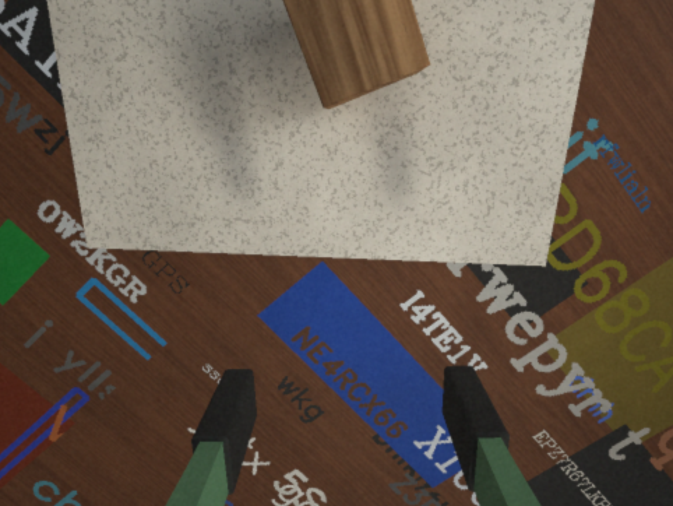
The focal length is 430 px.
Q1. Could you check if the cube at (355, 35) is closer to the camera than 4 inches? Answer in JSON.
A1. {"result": false}

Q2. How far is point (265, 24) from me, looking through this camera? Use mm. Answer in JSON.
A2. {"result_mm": 193}

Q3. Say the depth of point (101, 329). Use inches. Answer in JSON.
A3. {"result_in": 9.8}

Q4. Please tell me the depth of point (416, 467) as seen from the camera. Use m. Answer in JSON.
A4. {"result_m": 0.269}

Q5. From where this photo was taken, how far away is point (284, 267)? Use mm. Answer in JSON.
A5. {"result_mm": 232}

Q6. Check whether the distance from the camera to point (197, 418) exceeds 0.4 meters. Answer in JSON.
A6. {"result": false}

